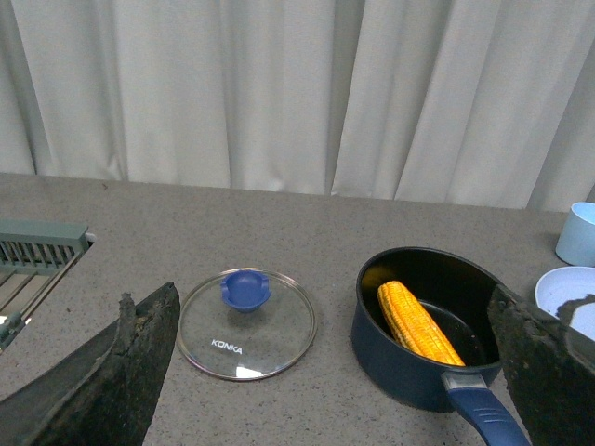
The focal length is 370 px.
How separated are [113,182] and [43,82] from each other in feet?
0.65

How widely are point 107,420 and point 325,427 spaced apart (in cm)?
32.4

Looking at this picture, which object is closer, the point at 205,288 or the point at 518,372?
the point at 518,372

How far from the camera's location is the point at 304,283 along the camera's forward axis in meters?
0.51

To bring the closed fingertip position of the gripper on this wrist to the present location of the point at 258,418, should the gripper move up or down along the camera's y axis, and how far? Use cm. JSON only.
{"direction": "down", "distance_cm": 16.1}

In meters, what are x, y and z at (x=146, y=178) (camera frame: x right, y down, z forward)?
(-0.294, -0.098, 0.723)

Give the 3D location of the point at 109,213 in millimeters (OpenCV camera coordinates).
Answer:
(-320, -27, 629)

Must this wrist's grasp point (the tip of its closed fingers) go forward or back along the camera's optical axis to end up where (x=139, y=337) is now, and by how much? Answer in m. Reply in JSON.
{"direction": "back", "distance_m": 0.026}

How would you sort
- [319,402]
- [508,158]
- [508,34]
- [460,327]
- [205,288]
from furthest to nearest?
1. [508,158]
2. [508,34]
3. [205,288]
4. [460,327]
5. [319,402]

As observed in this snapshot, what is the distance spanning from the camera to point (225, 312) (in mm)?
456

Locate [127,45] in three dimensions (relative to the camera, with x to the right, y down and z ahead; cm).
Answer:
(-27.1, -29.5, 58.9)

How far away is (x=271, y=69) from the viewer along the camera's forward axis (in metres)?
0.60

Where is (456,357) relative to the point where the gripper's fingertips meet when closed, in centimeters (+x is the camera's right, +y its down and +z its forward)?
(13.9, 10.2, 24.3)

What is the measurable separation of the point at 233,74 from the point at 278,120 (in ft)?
0.34

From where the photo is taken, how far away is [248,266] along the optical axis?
0.54 metres

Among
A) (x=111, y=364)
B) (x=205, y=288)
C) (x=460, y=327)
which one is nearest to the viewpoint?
(x=111, y=364)

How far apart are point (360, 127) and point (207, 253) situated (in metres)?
0.33

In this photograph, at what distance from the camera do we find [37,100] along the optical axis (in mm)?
654

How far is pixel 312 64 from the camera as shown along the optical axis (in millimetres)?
587

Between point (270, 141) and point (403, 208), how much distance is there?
278 millimetres

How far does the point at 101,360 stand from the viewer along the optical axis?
6.8cm

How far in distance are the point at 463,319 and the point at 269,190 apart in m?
0.42

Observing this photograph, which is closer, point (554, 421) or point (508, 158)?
point (554, 421)

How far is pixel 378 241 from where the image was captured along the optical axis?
1.994 ft

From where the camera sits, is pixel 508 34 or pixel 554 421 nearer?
pixel 554 421

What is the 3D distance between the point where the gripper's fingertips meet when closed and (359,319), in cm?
30.1

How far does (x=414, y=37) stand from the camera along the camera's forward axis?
0.57m
